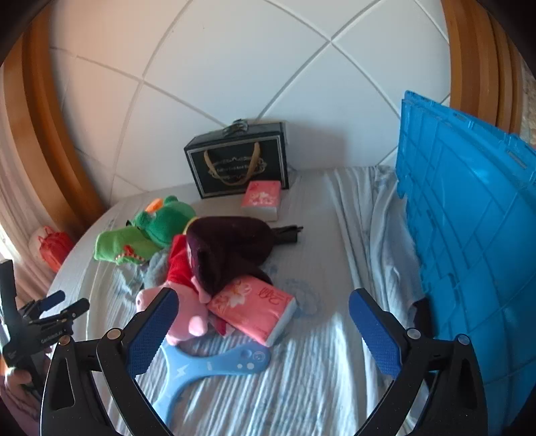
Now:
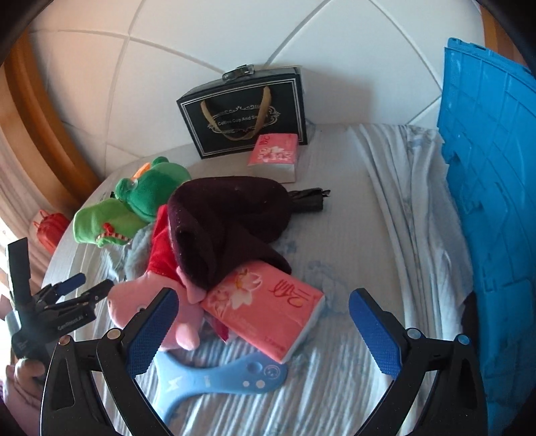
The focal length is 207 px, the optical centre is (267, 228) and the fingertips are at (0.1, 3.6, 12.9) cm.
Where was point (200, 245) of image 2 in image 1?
[211, 262]
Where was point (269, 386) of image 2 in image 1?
[257, 368]
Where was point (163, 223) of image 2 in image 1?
[179, 248]
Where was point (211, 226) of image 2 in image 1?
[216, 252]
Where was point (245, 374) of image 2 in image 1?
[238, 359]
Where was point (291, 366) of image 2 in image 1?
[273, 352]
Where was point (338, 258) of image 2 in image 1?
[308, 276]
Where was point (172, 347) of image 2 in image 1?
[184, 339]
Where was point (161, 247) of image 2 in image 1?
[179, 264]
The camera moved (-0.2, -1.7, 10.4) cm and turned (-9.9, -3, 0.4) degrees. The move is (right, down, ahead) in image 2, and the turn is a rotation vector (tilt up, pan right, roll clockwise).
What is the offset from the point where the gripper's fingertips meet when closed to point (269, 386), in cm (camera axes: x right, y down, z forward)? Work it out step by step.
In image 1: (257, 368)
Lens distortion: too large to triangulate
Depth ≈ 18.2 cm
Right of the camera ≈ 0.3 cm
Down from the camera ≈ 17.9 cm
Offset = (right, down, depth) − fingertips = (0.3, 17.9, 18.2) − (0.1, 3.6, 12.9) = (0.2, 14.3, 5.3) cm
Would closing now pinch that exact spot? no
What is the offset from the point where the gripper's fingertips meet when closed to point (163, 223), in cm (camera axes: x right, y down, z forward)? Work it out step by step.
In image 1: (179, 248)
Lens distortion: small
Corrected for the turn = (179, 248) rotated by (9.9, 3, -0.4) degrees = (192, 213)
Disparity in x = 192 − 163 = 29 px
Pixels from centre = 192 − 267 = -75 px
Depth = (focal length × move right − pixels from centre × move ahead) / disparity = (207 × (-0.2) − (-75) × 10.4) / 29 = (-41.4 − (-780)) / 29 = 738.6 / 29 = 25.5 cm
Right of the camera ≈ -14.1 cm
Down from the camera ≈ -0.6 cm
Offset = (right, down, depth) − fingertips = (-14.1, -0.6, 25.5) − (0.1, 3.6, 12.9) = (-14.2, -4.2, 12.6) cm
Would closing now pinch that exact spot? no
